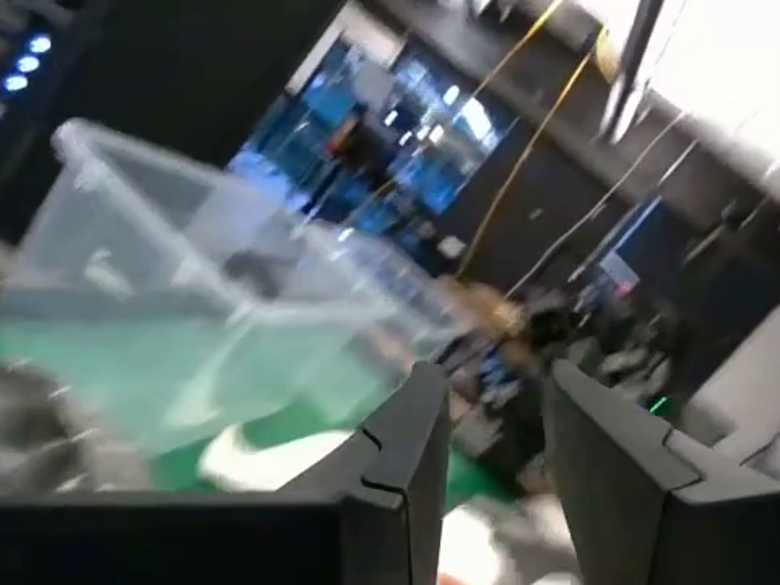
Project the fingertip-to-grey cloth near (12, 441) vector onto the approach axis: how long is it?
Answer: 4.1 inches.
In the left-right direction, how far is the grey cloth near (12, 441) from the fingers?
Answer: Left: 8.3 inches.
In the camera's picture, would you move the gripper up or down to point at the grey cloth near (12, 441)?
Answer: Down.
